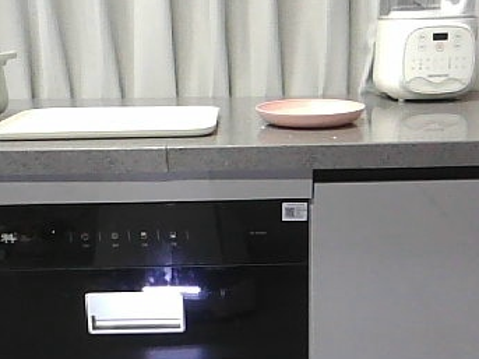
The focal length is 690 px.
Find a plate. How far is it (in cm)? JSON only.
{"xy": [299, 118], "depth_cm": 118.2}
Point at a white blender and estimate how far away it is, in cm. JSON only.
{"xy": [426, 32], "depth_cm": 138.5}
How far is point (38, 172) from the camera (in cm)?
106.6
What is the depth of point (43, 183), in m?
1.074
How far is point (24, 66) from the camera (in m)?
1.635
